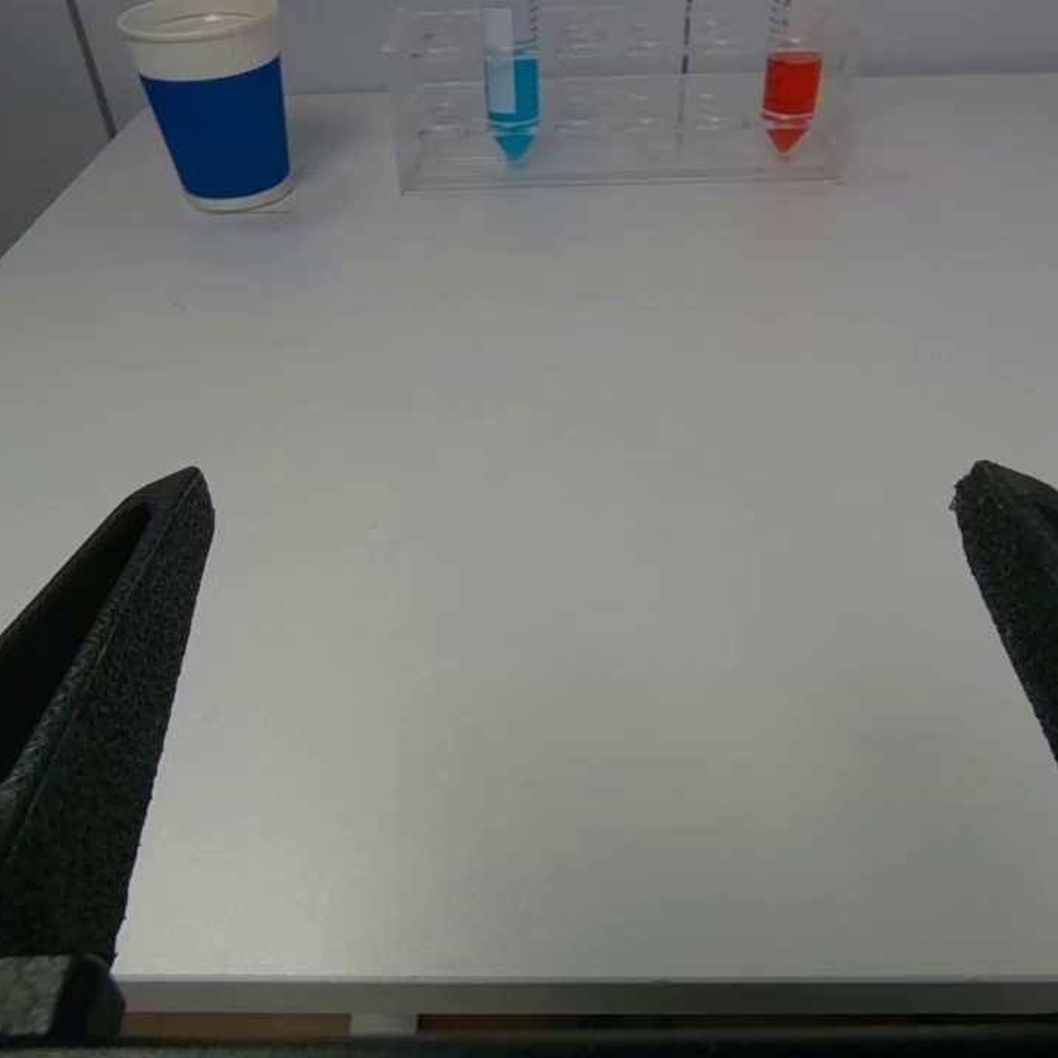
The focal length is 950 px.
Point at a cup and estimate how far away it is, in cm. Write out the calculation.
Pixel: (219, 103)
Edge pixels: (151, 109), (284, 98)
Apparent size = sqrt((284 - 151)**2 + (109 - 98)**2) = 133 px
Actual size ~ 6.7 cm
Distance from the camera = focal length * actual size / apparent size = 950 * 6.7 / 133 = 47.9 cm
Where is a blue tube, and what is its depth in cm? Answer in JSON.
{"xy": [513, 81], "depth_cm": 49.2}
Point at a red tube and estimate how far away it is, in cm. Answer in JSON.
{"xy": [792, 88], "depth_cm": 48.3}
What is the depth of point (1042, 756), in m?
0.24
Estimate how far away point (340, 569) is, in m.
0.31
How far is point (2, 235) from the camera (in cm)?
80.2
